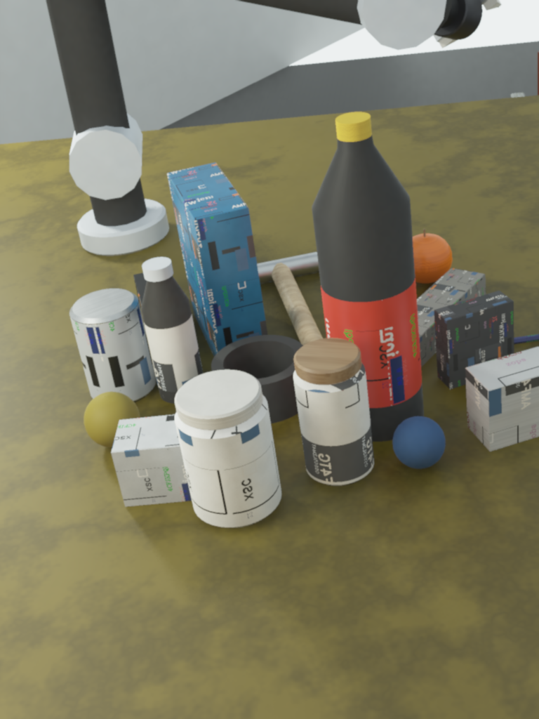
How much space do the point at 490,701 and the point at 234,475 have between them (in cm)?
28.3

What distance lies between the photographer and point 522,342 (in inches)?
44.21

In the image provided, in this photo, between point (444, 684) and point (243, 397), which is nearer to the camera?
point (444, 684)

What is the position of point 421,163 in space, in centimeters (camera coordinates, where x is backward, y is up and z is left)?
(-161.4, 30.6, -23.8)

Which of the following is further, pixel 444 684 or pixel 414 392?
pixel 414 392

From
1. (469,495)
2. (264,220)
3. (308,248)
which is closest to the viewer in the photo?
(469,495)

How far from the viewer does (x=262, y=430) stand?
0.886 metres

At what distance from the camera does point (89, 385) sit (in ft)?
3.695

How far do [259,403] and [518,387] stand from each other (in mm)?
244

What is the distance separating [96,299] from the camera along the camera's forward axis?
1.105m

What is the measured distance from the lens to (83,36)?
133.2cm

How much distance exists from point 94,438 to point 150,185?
2.464 ft

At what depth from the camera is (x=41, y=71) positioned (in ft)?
13.866

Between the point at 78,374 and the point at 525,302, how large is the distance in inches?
20.70

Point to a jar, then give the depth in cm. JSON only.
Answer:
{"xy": [227, 448], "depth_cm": 87.1}

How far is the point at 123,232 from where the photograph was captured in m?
1.448

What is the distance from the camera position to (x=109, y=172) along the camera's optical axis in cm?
141.0

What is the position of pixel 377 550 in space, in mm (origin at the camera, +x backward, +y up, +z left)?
(-874, -162, -92)
